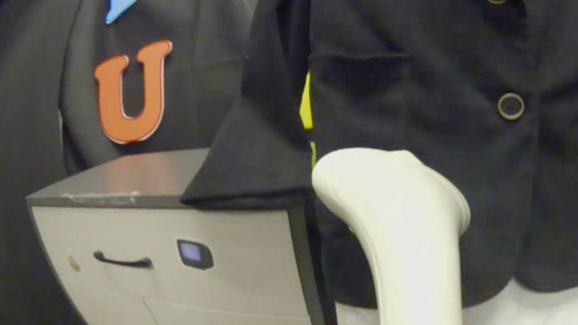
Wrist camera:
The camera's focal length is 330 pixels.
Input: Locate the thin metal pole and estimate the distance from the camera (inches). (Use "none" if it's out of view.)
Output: none
